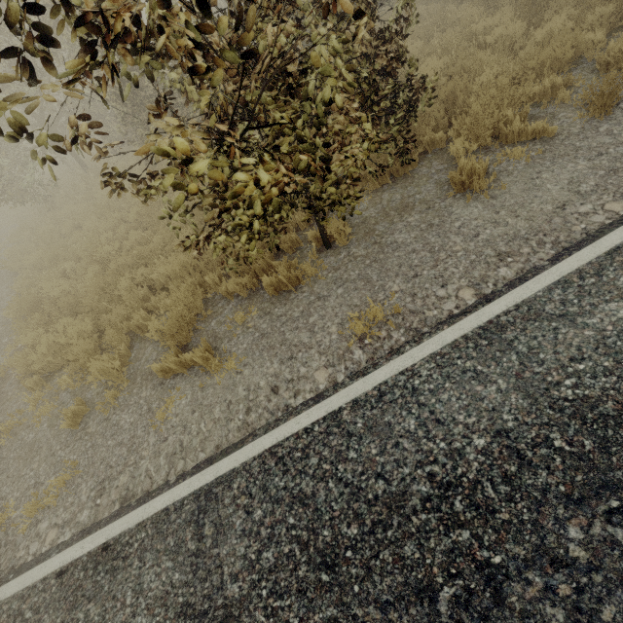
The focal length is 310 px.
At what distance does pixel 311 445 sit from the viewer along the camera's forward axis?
3.18 meters

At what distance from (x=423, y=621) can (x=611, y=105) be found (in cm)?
681

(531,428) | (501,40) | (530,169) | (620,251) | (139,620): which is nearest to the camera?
(531,428)

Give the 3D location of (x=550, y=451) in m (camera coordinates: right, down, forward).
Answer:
(1.83, 1.07, 2.38)

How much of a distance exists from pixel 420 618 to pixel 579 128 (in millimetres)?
6349

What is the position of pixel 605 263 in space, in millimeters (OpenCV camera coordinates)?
(2965, -485, 3137)

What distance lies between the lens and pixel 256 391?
406cm

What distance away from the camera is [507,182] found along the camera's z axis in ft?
15.0

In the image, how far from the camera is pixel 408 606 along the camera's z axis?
2164mm

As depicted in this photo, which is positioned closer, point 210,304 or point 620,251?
point 620,251

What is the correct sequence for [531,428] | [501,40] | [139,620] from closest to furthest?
[531,428], [139,620], [501,40]

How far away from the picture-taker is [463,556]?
2211mm

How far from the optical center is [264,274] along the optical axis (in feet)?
16.9

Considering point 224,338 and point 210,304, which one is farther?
point 210,304

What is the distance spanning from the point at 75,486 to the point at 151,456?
1.27 meters

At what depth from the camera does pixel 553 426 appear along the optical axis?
247 centimetres

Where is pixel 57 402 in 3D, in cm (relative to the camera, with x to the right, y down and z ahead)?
(-456, 164, 561)

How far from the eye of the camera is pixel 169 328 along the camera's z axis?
482cm

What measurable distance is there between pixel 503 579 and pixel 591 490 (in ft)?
2.83

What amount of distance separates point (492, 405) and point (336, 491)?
62.1 inches

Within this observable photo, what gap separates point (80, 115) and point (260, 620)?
155 inches

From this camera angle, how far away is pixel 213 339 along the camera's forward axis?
197 inches
